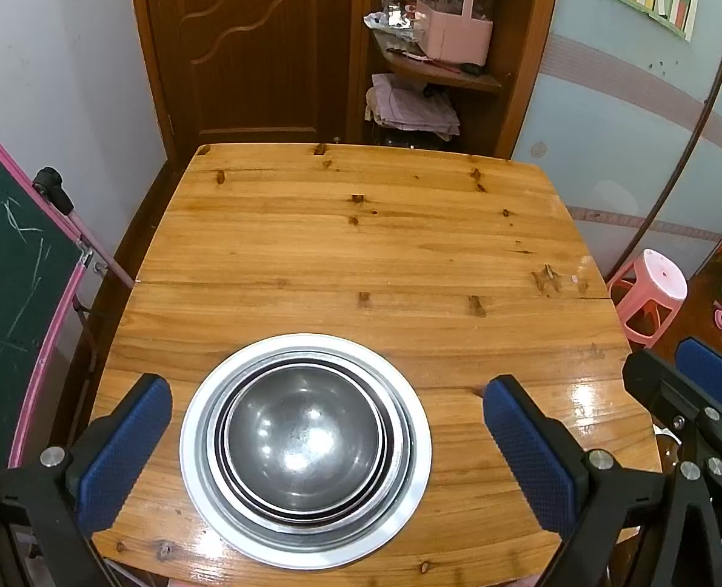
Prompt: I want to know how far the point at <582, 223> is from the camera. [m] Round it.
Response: 1.11 m

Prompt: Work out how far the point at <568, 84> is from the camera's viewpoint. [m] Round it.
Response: 0.72 m

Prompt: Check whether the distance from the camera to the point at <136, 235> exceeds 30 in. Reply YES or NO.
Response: YES

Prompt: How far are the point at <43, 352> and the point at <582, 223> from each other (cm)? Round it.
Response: 149 cm

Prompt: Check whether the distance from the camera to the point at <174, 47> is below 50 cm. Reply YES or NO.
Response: NO

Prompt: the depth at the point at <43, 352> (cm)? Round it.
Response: 44 cm

